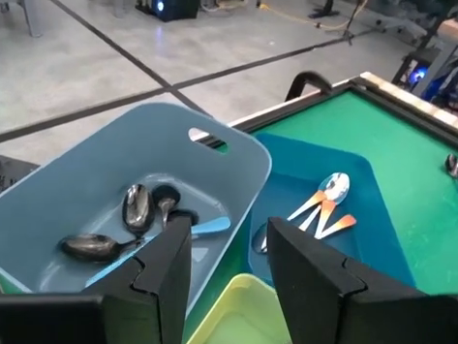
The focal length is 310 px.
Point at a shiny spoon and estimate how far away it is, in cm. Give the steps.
Pixel: (91, 247)
Edges: (60, 248), (126, 248)
Size in pixels = 126 - 60 = 66 px
Physical size ≈ 7.0 cm
Distance = focal length * physical size / size in pixels = 310 * 7.0 / 66 = 32.9 cm
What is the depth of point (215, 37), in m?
2.929
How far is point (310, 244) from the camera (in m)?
0.082
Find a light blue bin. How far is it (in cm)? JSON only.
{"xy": [63, 203], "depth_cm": 32.8}
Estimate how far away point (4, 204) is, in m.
0.258
